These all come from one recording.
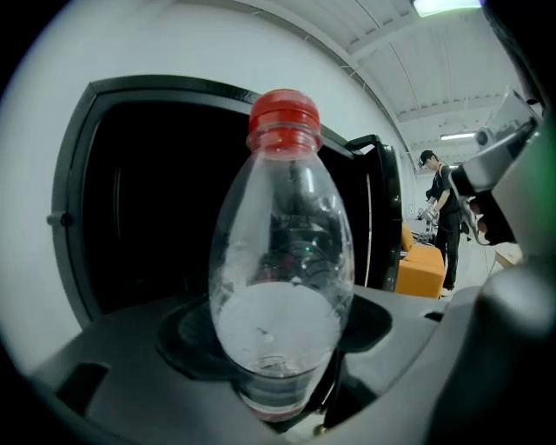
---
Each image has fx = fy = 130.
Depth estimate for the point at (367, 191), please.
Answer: 199mm.
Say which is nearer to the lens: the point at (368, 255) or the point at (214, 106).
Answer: The point at (214, 106).
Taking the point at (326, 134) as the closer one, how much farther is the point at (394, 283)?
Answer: 29mm.
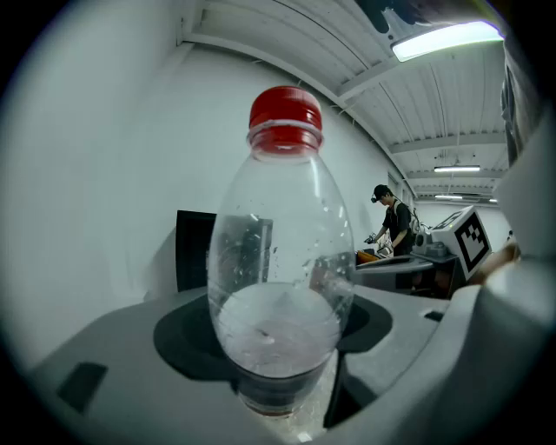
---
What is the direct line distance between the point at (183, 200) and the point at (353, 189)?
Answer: 2106mm.
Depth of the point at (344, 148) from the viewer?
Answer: 1655mm.
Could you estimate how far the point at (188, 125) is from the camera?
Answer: 750mm.
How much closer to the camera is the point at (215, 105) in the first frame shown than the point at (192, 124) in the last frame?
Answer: 685mm.
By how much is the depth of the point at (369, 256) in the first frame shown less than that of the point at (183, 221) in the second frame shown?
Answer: 297mm.
